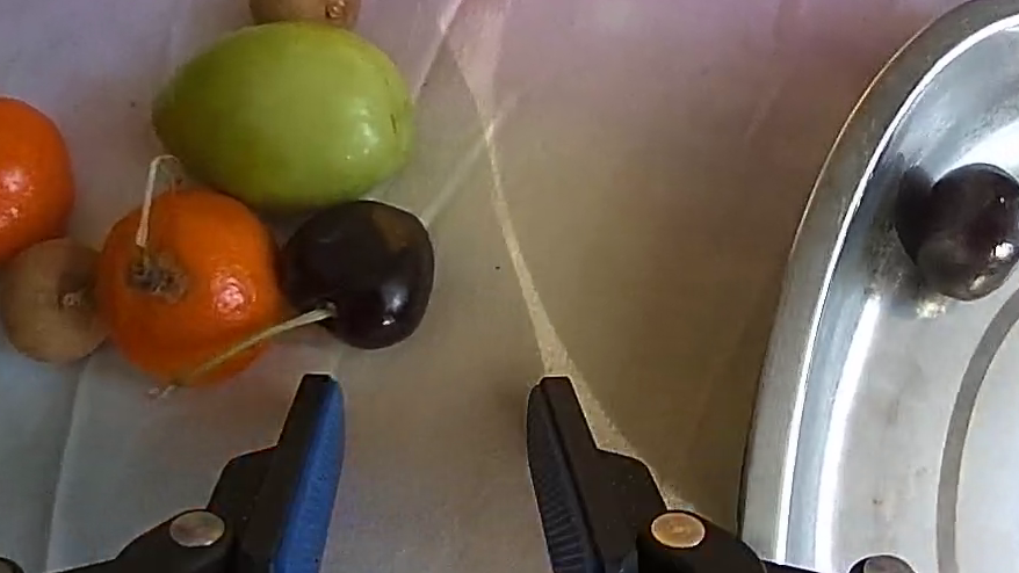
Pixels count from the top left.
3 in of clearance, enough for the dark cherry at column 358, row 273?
yes

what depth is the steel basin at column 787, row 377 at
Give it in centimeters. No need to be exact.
It's 10 cm away.

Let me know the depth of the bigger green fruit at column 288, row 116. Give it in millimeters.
It's roughly 129 mm from the lens.

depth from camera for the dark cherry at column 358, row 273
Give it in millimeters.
The camera is 125 mm from the dark cherry at column 358, row 273.

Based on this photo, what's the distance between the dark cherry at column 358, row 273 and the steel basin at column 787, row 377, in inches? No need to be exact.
About 3 in.

